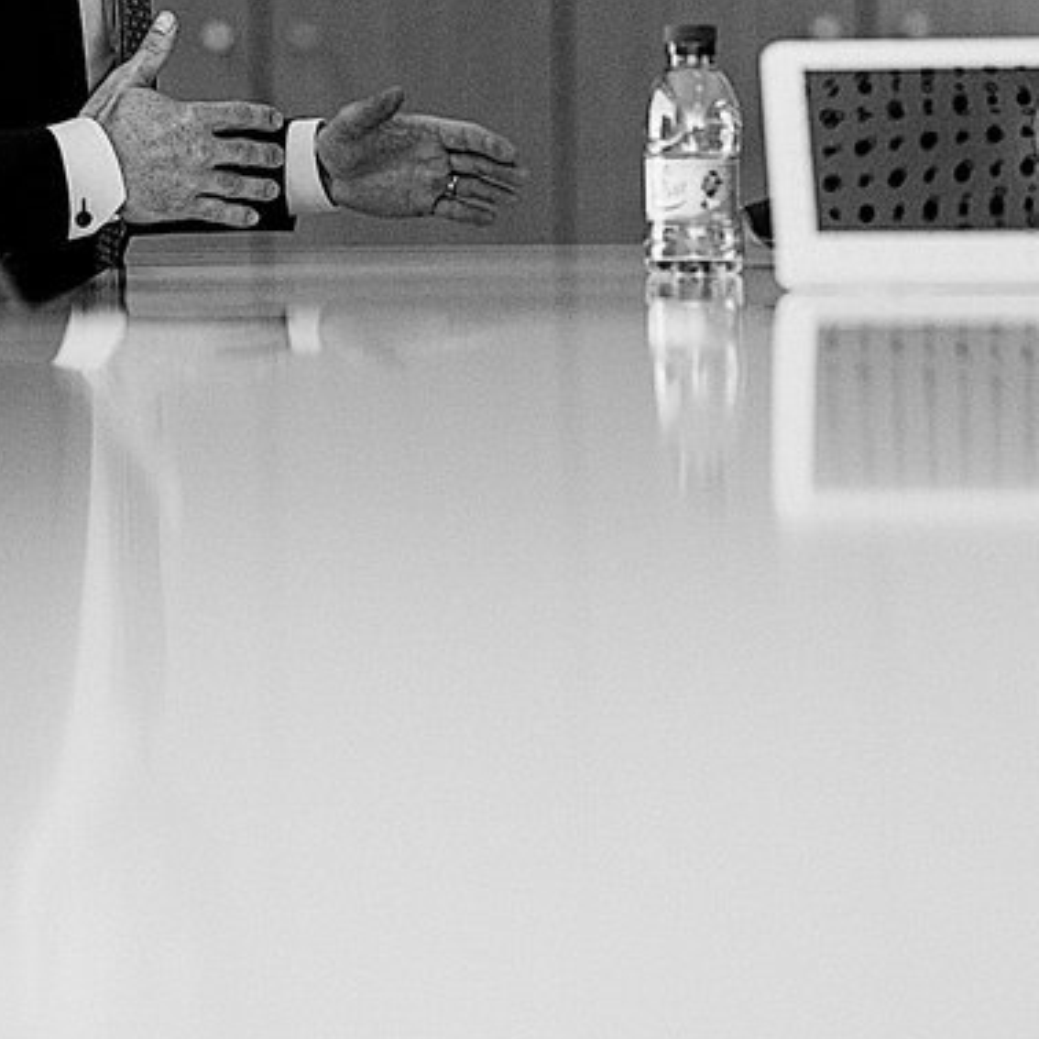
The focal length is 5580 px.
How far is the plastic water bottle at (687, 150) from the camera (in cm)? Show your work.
Opposite edges: (690, 24), (695, 276)
Physical size ≈ 17.8 cm
Size in the image = √((695 − 690)² + (276 − 24)²) = 252 px
Distance from the camera = focal length × physical size / size in the image = 5580 × 17.8 / 252 = 394.1 cm
